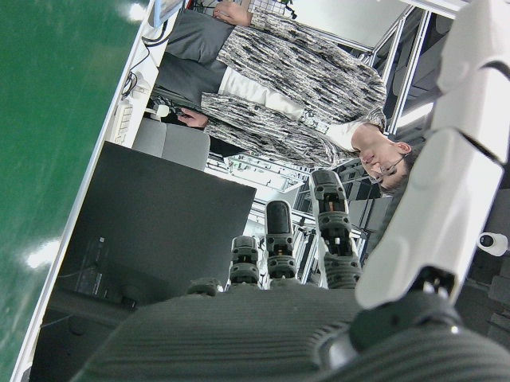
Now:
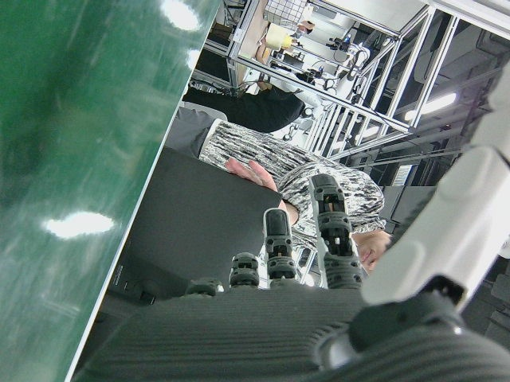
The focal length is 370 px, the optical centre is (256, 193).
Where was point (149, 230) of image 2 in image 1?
[127, 235]
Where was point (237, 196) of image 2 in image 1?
[212, 195]
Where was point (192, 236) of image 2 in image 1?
[171, 238]
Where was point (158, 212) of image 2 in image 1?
[135, 216]
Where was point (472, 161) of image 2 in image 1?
moved
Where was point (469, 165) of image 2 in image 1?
moved
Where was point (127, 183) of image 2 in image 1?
[76, 141]
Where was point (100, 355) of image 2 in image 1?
on the gripper
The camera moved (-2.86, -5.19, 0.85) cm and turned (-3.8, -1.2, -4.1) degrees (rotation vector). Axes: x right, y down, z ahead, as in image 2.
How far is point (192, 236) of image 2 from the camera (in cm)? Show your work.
Same point in image 1: (171, 238)
Lens distortion: small
Without the rotation = (171, 238) rotated by (3.8, 1.2, 4.1) degrees = (177, 207)
Parallax in y = 207 - 236 = -29 px
Pixels from centre = 207 - 193 = 14 px
Depth = (focal length · move down - pixels from centre · move ahead) / parallax = (370 · (-5.19) - 14 · 0.85) / (-29) = (-1920.3 - 11.9) / (-29) = -1932.2 / (-29) = 66.6 cm
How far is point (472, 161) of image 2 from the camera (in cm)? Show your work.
Same point in image 1: it moved, so can't triangulate
Depth by eye ≈ 9.4 cm
